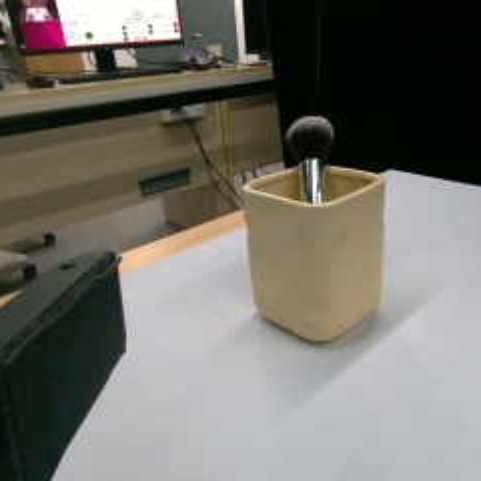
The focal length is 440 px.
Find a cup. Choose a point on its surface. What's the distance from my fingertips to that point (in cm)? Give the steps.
Where the fingertips would meet: at (312, 268), depth: about 11.4 cm
Cup: at (311, 249), depth: about 27.6 cm
Forward = object depth - fingertip depth = 27.6 - 11.4 = 16.2 cm
Right of the fingertips: about 1.3 cm
Down from the fingertips: about -0.1 cm
Distance = sqrt(forward^2 + right^2 + down^2) = sqrt(16.2^2 + 1.3^2 + (-0.1)^2) = 16.3 cm
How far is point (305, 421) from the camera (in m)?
0.252
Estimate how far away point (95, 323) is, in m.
0.082
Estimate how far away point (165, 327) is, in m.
0.349
